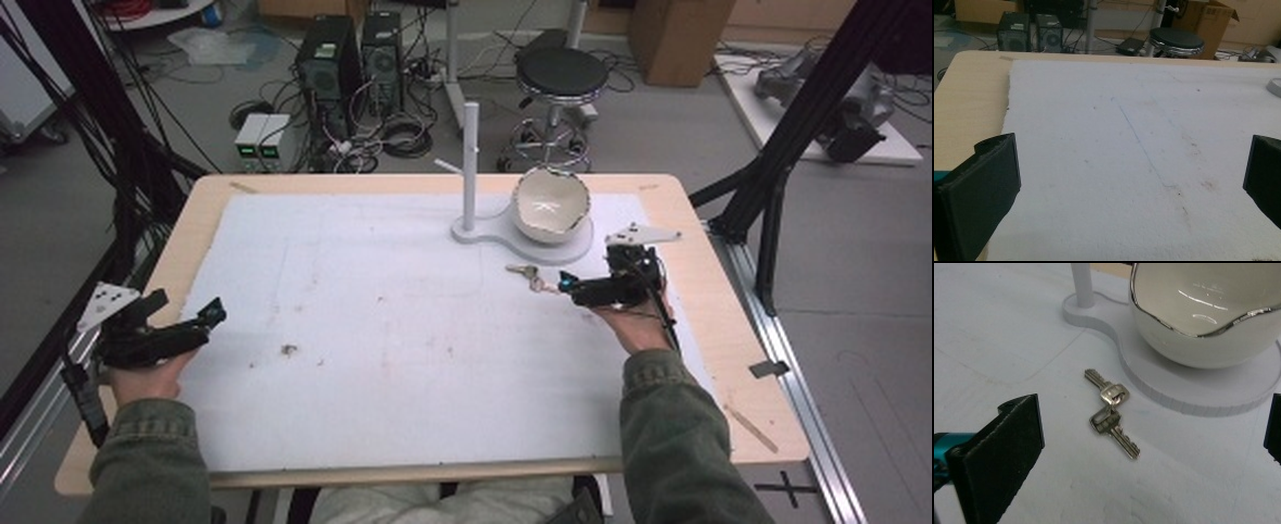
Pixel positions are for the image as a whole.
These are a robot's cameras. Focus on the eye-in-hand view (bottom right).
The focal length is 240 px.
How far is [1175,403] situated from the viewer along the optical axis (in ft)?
0.66

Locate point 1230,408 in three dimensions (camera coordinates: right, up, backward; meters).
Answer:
(0.105, -0.012, -0.192)

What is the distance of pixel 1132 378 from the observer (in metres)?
0.23

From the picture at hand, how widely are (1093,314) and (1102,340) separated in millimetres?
36

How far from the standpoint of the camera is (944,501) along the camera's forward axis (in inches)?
6.82

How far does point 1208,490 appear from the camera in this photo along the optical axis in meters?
0.16

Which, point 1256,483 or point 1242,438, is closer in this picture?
point 1256,483

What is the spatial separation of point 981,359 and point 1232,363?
9.70 inches

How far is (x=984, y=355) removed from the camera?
0.26 metres

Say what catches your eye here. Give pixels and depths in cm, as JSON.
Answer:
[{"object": "white bowl", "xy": [1212, 306], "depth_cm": 23.8}]

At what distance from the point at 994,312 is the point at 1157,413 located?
0.812 feet

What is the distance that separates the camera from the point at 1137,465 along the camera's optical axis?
7.01 inches

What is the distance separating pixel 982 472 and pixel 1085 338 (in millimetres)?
224

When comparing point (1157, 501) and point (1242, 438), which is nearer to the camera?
point (1157, 501)

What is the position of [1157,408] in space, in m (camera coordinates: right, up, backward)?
(0.045, -0.013, -0.208)

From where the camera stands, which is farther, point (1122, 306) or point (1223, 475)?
point (1122, 306)

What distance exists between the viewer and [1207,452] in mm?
180

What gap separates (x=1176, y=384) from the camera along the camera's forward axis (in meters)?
0.21
